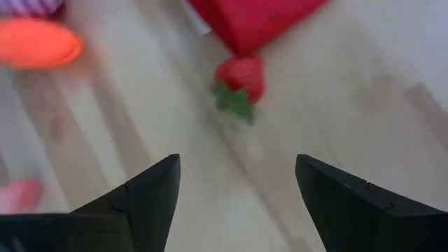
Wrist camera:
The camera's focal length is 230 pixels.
* **the small red toy strawberry at (241, 83) up/down offset (gripper frame):** Up: 3.1 cm.
* **axial distance tip to the small red toy strawberry at (241, 83):** 4.4 cm.
